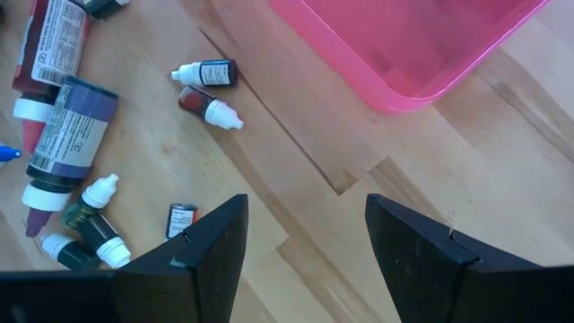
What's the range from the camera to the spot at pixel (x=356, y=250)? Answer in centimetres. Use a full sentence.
Relative to the camera, the spot at pixel (x=356, y=250) sits at a depth of 19.4 centimetres.
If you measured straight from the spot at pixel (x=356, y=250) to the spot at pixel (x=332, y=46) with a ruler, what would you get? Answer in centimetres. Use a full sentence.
The real-world distance between the spot at pixel (x=356, y=250) and the spot at pixel (x=332, y=46) is approximately 14.3 centimetres.
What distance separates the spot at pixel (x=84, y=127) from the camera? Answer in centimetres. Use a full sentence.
In camera coordinates, the spot at pixel (x=84, y=127) has a depth of 20.4 centimetres.
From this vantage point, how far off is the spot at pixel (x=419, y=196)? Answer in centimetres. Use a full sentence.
From the lens, the spot at pixel (x=419, y=196) is about 19.2 centimetres away.
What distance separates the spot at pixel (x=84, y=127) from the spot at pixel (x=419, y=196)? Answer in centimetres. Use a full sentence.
The Euclidean distance from the spot at pixel (x=84, y=127) to the spot at pixel (x=419, y=196) measures 23.4 centimetres.
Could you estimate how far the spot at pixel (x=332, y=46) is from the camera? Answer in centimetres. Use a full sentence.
The spot at pixel (x=332, y=46) is at a depth of 20.8 centimetres.
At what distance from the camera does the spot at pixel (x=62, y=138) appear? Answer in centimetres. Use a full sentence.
From where the picture was taken, the spot at pixel (x=62, y=138) is about 19.9 centimetres away.
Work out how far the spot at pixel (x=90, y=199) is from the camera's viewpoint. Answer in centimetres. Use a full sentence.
The distance between the lens and the spot at pixel (x=90, y=199) is 20.8 centimetres.
